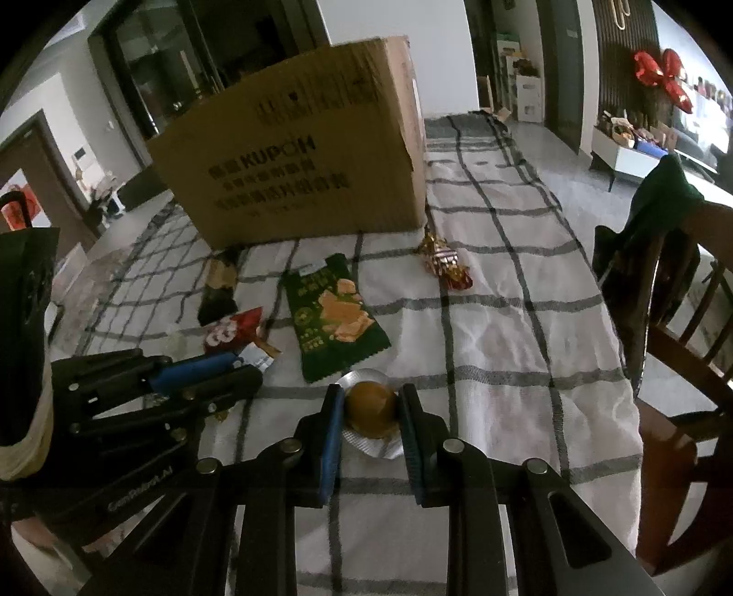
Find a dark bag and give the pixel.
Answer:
(23, 298)

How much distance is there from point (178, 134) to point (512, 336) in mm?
284

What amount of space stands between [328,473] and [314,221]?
7.82 inches

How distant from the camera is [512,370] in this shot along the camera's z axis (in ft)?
0.432

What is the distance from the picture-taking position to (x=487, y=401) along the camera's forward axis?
124mm

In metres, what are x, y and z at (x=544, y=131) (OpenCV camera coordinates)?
(1.832, -1.937, 2.084)

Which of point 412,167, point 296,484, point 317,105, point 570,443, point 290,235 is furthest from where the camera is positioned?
point 290,235

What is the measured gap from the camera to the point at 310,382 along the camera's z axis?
0.512 ft

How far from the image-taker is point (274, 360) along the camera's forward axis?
17.0 cm

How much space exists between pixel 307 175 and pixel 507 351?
0.577 feet

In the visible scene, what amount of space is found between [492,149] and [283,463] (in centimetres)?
38.3

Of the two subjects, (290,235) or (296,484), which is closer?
(296,484)

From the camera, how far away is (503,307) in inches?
6.13

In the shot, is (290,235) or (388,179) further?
(290,235)

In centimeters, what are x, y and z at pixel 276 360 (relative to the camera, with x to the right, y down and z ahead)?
(-6.0, 2.8, 17.0)

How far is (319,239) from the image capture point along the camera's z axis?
0.237 metres

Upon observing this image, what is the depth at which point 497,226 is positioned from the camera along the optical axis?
0.201 meters

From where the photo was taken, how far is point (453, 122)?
376 mm
